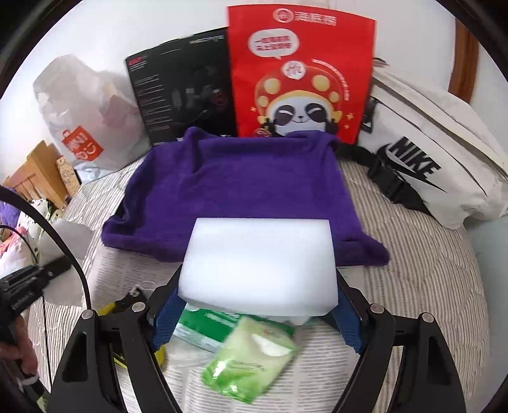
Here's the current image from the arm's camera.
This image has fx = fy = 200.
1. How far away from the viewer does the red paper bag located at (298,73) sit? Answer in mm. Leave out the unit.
245
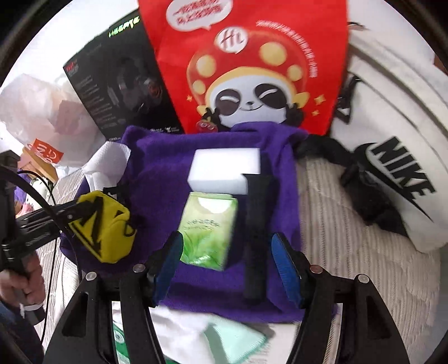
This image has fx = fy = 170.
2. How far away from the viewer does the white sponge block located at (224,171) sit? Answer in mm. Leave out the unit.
190
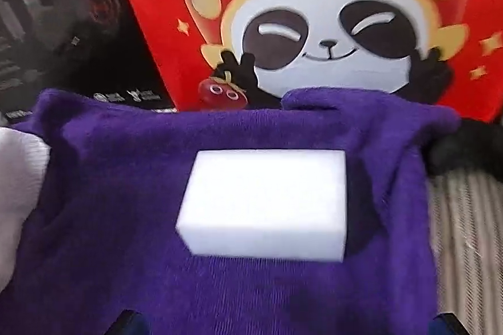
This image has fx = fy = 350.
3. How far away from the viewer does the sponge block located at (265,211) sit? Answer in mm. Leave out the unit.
164
